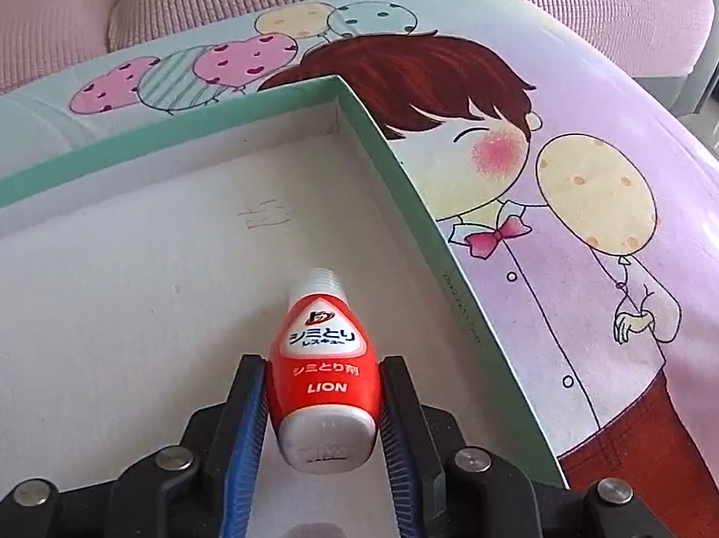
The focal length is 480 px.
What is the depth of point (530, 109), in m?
0.21
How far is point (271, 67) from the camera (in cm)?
25.6
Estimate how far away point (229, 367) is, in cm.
15.7
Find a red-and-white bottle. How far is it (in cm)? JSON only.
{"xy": [326, 380], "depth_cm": 10.4}
